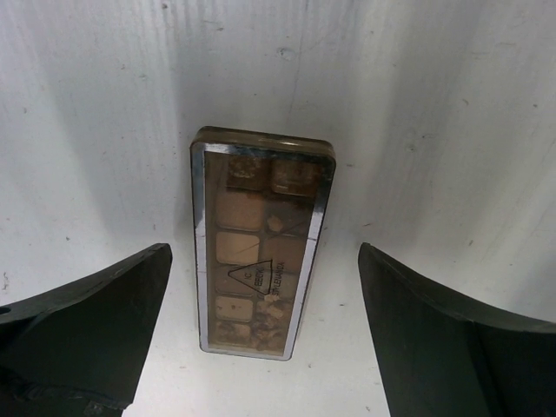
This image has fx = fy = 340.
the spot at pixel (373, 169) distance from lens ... 13.1 cm
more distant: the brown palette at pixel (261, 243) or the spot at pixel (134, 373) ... the brown palette at pixel (261, 243)
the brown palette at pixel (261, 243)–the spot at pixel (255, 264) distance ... 1.3 cm
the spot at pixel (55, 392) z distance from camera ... 7.5 cm
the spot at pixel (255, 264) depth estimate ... 15.2 cm
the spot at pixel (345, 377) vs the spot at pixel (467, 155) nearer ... the spot at pixel (467, 155)
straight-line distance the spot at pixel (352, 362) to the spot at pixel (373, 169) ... 13.5 cm
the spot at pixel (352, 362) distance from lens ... 20.9 cm
